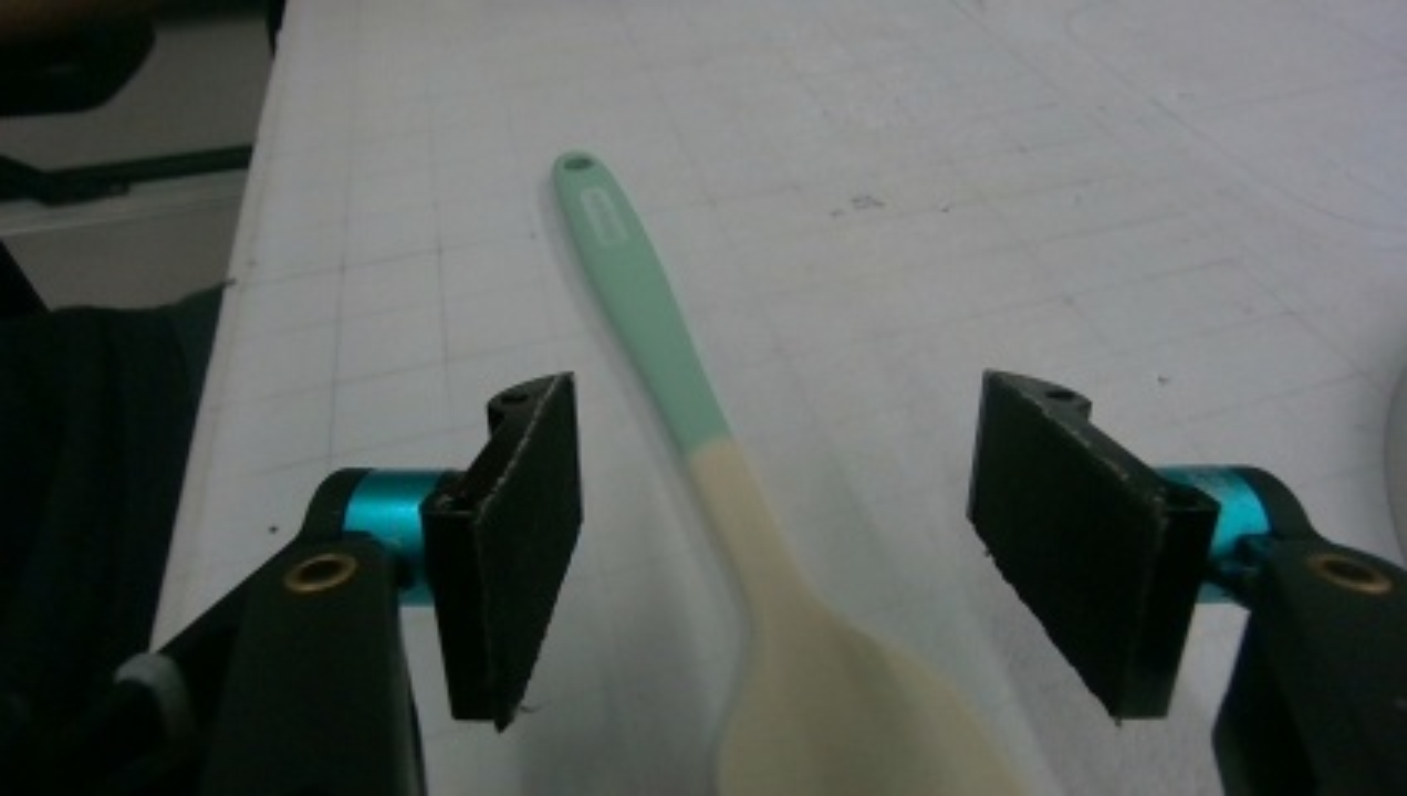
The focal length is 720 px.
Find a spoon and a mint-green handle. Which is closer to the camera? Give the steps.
Spoon: at (847, 721), depth ≈ 11.0 cm
Mint-green handle: at (618, 257), depth ≈ 17.4 cm
Depths: 11.0 < 17.4
Answer: spoon
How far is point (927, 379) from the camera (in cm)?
15.4
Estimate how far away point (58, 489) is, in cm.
21.7
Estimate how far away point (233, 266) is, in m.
0.180
